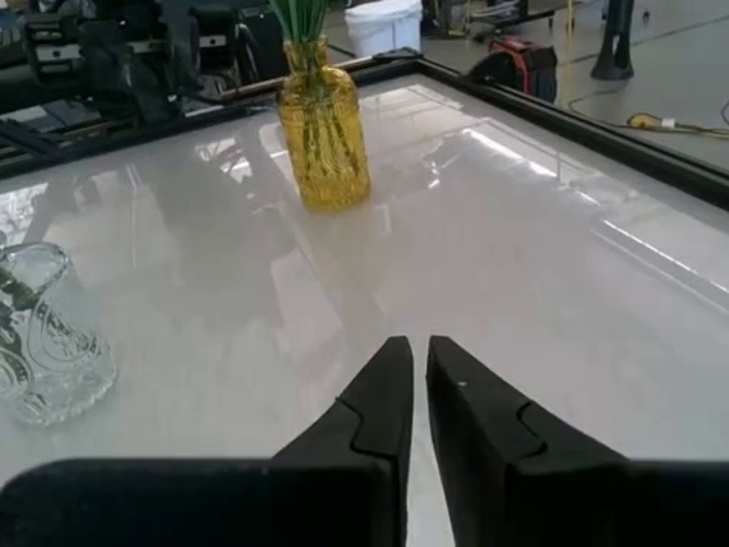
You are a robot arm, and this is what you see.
Prompt: How far is the spot at (131, 424) from me, looking through this camera?
Options: 6.8cm | 10.6cm | 25.3cm | 16.4cm
Response: 25.3cm

Prompt: How far is the spot at (436, 221) from me, looking through this camera?
Options: 22.0cm | 37.4cm
Response: 37.4cm

Prompt: How far is the spot at (134, 66) from me, looking through this camera?
Options: 44.9cm | 72.3cm
Response: 44.9cm

Prompt: How far is the spot at (441, 526) from me, looking through this camera?
Options: 13.1cm | 18.7cm
Response: 18.7cm

Prompt: How far is the spot at (225, 394) from me, looking through this camera?
Options: 42.5cm | 69.4cm | 26.0cm
Response: 26.0cm

Prompt: How far is the spot at (665, 309) from me, looking through this camera?
Options: 5.6cm | 9.4cm | 15.7cm | 26.2cm
Response: 26.2cm

Prompt: Let me know whether the spot at (154, 43) is farther from the camera than 30cm.
Options: Yes | No
Response: Yes

